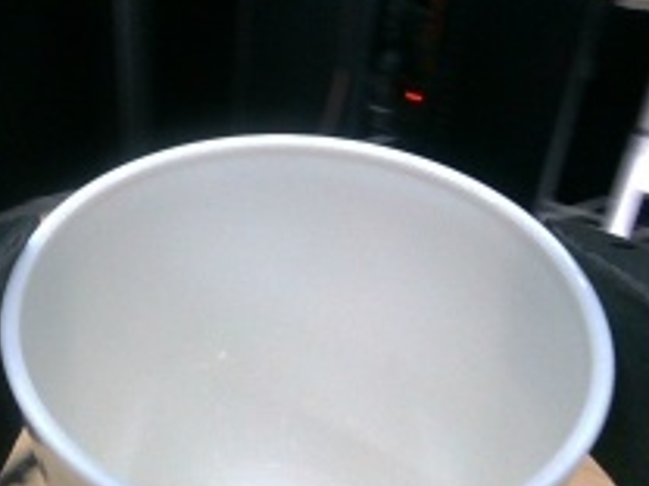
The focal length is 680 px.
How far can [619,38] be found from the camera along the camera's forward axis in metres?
1.765

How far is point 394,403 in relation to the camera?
12.7 cm

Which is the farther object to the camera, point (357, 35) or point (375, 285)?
point (357, 35)

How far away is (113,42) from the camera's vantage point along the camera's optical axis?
137.7cm

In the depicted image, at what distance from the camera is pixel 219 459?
139 millimetres

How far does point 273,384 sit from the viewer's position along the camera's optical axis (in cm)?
13.7

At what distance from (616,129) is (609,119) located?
0.029 m

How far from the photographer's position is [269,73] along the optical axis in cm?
145.5

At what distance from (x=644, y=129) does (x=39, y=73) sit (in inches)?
51.52

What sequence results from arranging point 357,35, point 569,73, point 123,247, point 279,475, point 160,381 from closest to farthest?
point 123,247 → point 160,381 → point 279,475 → point 357,35 → point 569,73

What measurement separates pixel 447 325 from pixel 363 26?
1.315 meters

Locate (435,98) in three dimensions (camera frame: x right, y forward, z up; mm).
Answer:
(305, 1985, 412)

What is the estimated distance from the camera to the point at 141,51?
1.416m

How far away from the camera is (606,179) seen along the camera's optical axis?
1.925 m

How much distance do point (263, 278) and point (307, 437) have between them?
0.037m

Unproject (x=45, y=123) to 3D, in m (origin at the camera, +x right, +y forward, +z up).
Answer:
(-0.576, 1.330, 0.249)

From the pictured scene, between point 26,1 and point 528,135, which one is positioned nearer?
point 26,1

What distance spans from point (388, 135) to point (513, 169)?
338mm

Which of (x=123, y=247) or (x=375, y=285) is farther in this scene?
(x=375, y=285)

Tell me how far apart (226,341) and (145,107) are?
1440mm

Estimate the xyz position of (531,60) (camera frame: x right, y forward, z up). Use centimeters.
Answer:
(46.1, 161.6, 41.4)

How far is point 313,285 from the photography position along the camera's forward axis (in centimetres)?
12.8

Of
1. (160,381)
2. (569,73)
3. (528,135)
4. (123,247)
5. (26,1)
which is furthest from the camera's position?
(528,135)
